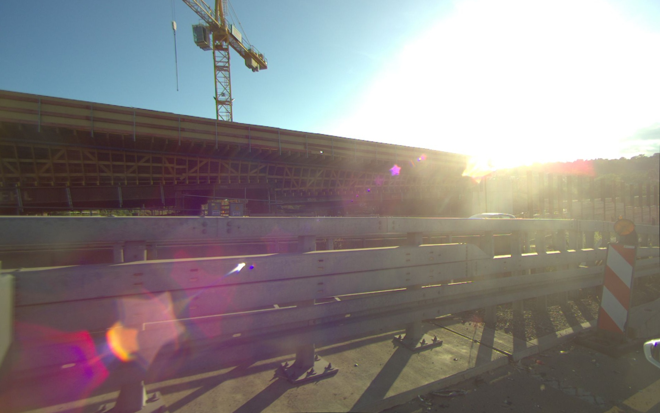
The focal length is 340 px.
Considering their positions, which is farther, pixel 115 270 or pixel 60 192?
pixel 60 192

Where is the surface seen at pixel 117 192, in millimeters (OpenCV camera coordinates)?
(-11349, -852, 17891)

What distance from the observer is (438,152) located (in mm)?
27082

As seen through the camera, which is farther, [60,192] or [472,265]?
[60,192]

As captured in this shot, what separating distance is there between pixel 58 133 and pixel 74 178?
4.48m

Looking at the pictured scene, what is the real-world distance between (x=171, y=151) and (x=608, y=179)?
173 ft

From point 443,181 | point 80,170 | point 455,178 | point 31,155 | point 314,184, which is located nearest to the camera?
point 31,155

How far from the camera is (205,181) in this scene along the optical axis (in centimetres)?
2005

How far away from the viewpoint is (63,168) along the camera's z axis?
727 inches

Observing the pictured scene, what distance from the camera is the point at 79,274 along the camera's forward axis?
6.14 metres

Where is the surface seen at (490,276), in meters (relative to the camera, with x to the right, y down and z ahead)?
(2.06, 0.84, 4.40)

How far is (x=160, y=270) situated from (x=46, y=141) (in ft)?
46.4

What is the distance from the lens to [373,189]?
2680 centimetres

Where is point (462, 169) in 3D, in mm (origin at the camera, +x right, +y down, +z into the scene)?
(11021, -3181, 28670)

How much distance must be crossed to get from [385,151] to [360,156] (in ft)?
7.48

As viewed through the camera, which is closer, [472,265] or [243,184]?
[472,265]

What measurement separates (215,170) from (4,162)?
9.32 m

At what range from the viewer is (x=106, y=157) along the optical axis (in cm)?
1900

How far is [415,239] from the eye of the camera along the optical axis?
11.9 ft

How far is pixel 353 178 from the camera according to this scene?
2556 centimetres

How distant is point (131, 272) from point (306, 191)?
17.1 meters

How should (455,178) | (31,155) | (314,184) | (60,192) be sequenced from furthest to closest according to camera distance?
(455,178)
(314,184)
(60,192)
(31,155)

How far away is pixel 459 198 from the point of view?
3063cm
